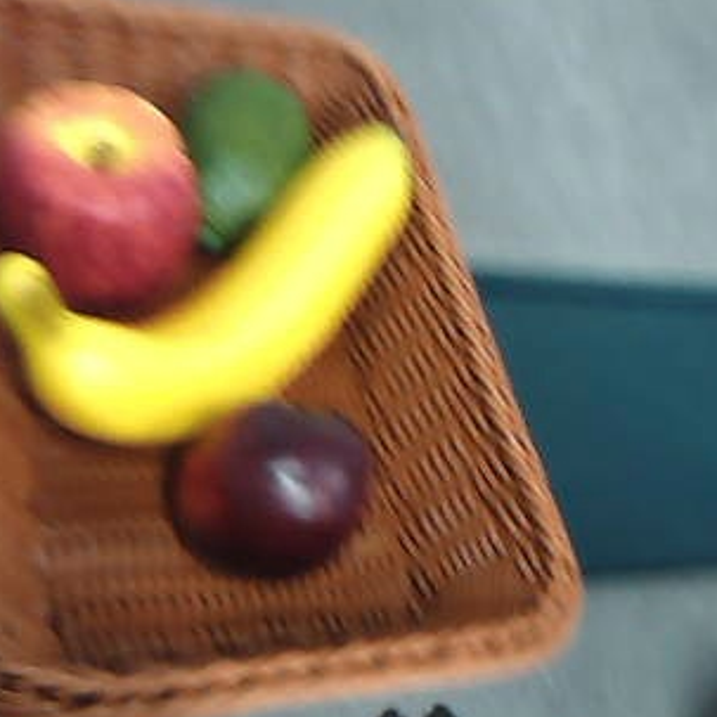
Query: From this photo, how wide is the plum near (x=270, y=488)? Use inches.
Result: 2.5in
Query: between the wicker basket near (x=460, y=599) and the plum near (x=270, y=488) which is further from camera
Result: the wicker basket
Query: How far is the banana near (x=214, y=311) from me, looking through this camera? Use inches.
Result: 14.7in
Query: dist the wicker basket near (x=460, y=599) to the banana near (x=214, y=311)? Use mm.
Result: 133mm
